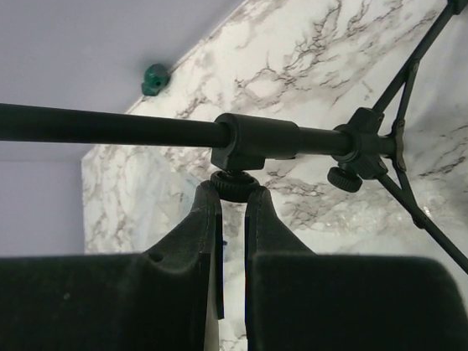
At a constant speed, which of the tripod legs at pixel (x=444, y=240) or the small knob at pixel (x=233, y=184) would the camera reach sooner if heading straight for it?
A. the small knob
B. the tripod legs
A
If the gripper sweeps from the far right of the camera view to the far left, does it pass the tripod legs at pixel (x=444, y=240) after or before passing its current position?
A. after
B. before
B
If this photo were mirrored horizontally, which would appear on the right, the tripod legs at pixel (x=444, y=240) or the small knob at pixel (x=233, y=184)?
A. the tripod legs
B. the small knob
B
